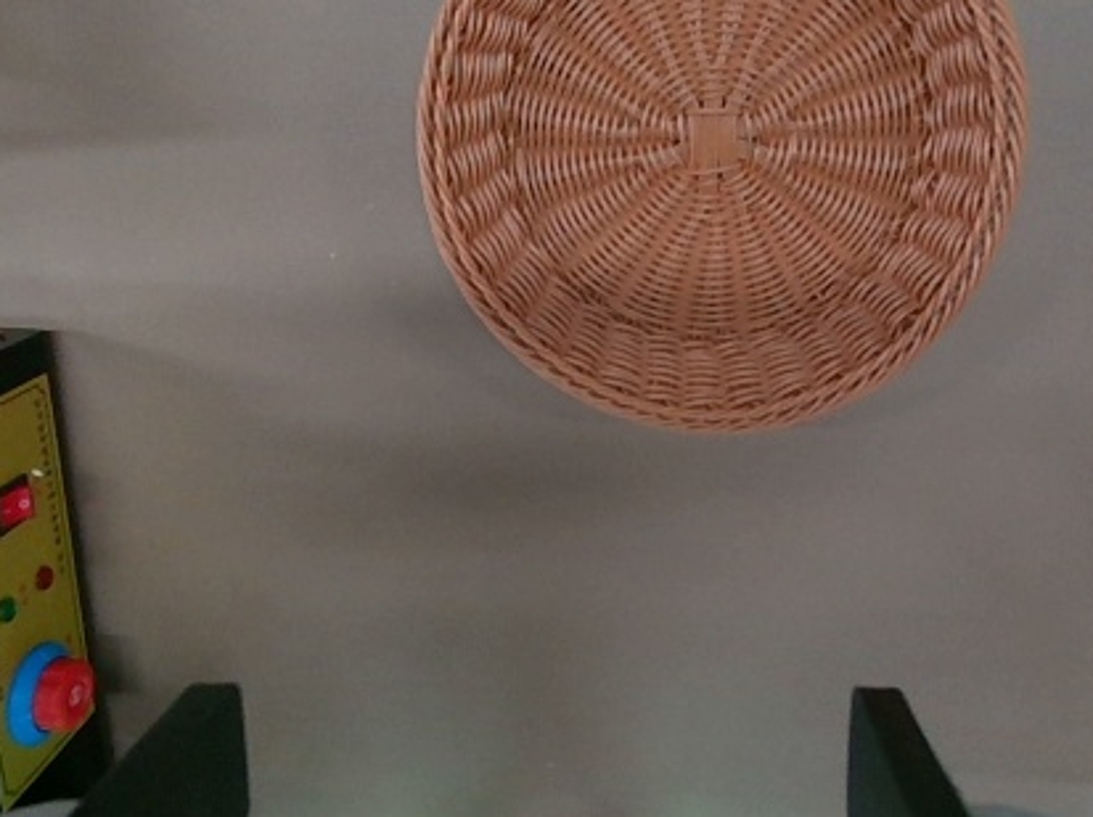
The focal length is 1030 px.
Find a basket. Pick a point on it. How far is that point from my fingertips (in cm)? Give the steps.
Where the fingertips would meet: at (555, 702), depth: about 16.3 cm
Basket: at (721, 96), depth: about 52.4 cm
Forward = object depth - fingertip depth = 52.4 - 16.3 = 36.1 cm
Right of the fingertips: about 5.8 cm
Down from the fingertips: about -19.4 cm
Straight-line distance = sqrt(forward^2 + right^2 + down^2) = sqrt(36.1^2 + 5.8^2 + (-19.4)^2) = 41.4 cm
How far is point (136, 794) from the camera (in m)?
0.118
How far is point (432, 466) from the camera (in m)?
0.618
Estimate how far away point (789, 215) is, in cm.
54.8
